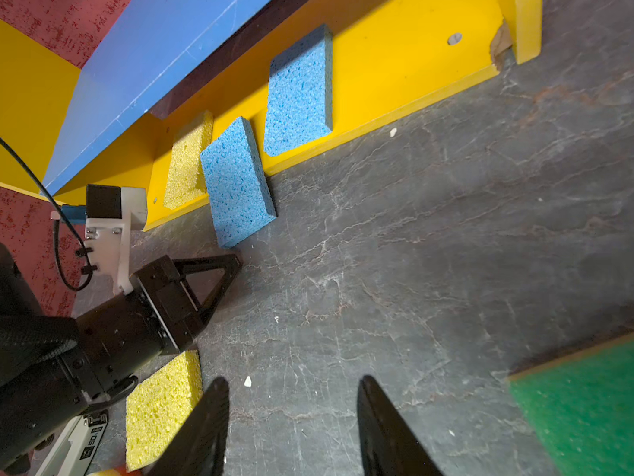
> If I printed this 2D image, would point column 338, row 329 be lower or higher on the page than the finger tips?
higher
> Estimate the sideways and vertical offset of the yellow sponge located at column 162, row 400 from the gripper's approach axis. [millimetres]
133 millimetres left; 199 millimetres down
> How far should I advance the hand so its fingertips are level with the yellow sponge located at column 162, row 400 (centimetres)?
13.6 centimetres
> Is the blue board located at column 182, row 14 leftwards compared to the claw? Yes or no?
yes
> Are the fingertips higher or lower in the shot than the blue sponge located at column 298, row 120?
lower
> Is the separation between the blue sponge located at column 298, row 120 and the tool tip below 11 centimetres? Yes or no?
no
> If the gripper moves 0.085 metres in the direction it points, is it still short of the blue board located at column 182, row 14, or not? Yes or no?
yes
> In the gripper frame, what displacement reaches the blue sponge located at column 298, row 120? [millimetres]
8 millimetres right; 50 millimetres up; 236 millimetres forward
